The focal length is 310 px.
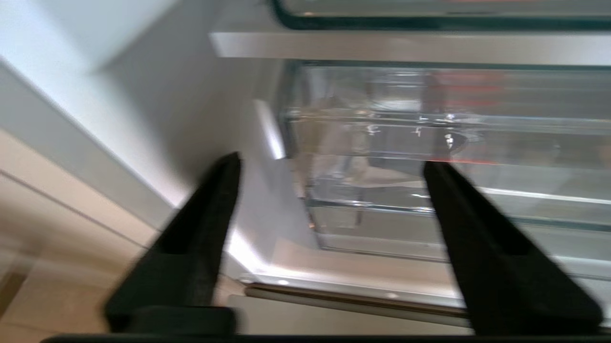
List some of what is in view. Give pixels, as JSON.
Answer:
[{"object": "clear bin", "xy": [429, 157]}]

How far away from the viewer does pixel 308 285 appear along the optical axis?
25.6 cm

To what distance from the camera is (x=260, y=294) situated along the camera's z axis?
257 millimetres
